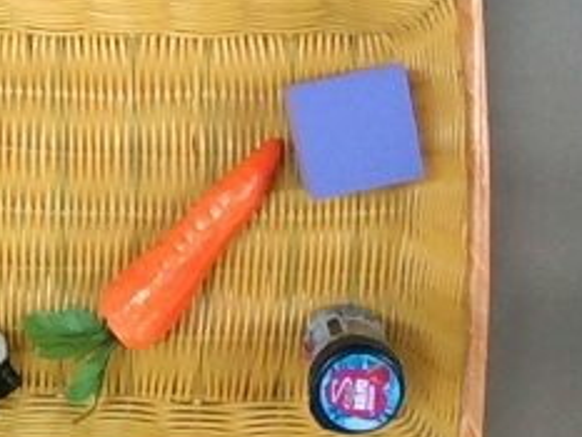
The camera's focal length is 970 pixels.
If the robot clears objects from right to left in the image, which does it pick first, the carrot or the purple block at 358,143? -> the purple block
If the camera were centred on the carrot and should pan to centre the purple block at 358,143, which pan direction would be an error, left or right? -> left
Turning the image 90 degrees counterclockwise, in which half would the yellow tray at 118,76 land, bottom or top? -> bottom
Would a sleeve tailored to the yellow tray at 118,76 be too loose on the purple block at 358,143? -> yes
Cropping in from just one edge, from which edge, bottom or top, would the purple block at 358,143 survive longer than the carrot? -> bottom
